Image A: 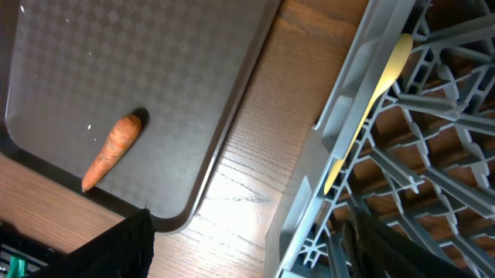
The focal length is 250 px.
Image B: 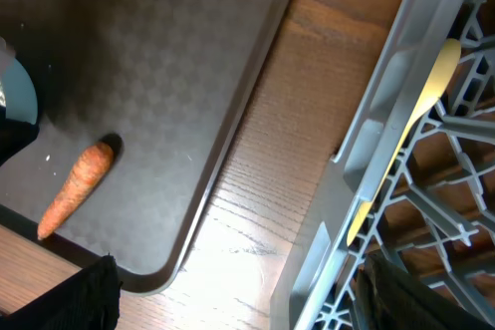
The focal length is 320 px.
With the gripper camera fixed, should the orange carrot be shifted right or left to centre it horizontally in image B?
right
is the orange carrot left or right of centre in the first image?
left
